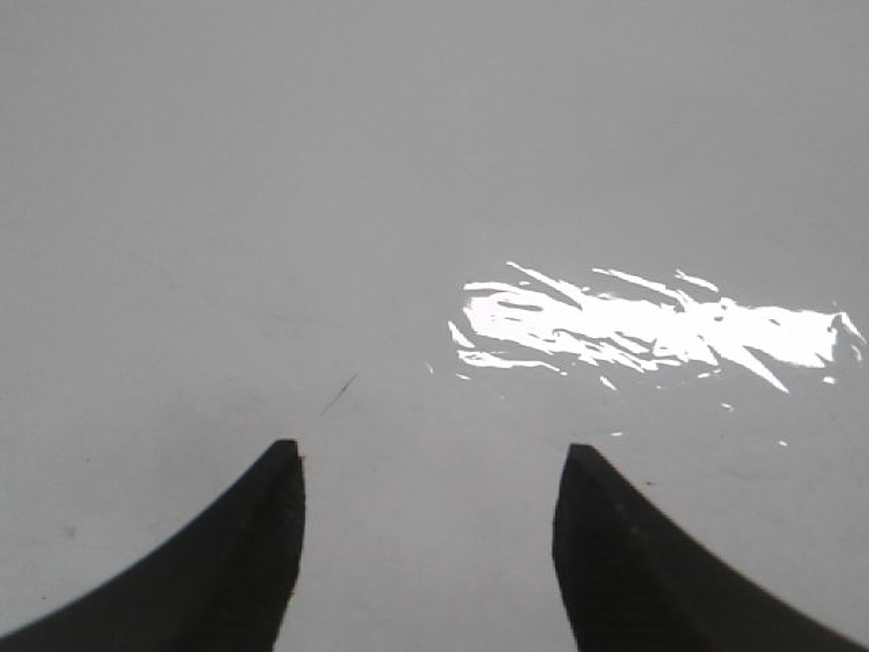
- hand lateral shift for the bare whiteboard located at 270,203 (millimeters): left by 60
- fingertip advance needed to reach the bare whiteboard located at 270,203 (millimeters): 155
- the short thin dark scratch located at 338,394 observed depth (millimeters): 227
- wrist image vertical delta from the gripper axis to the bare whiteboard located at 270,203 (millimeters): up by 17
